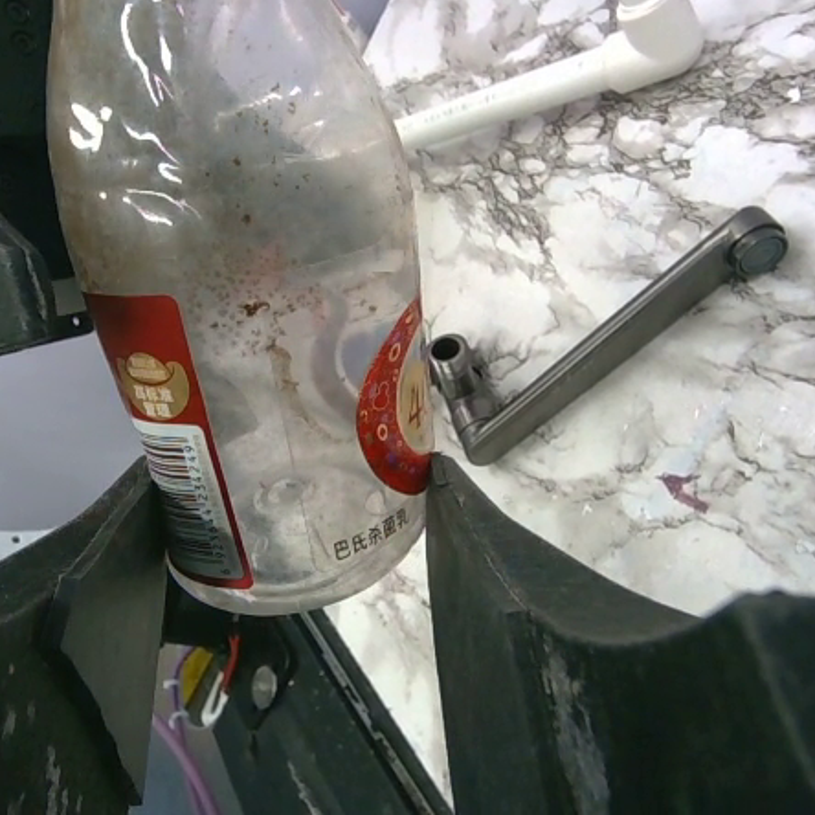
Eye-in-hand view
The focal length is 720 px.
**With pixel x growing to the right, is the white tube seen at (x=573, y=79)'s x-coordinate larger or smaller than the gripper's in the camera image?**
larger

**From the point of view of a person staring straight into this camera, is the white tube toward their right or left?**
left

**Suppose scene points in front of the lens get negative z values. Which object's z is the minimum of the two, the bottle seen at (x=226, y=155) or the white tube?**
the white tube

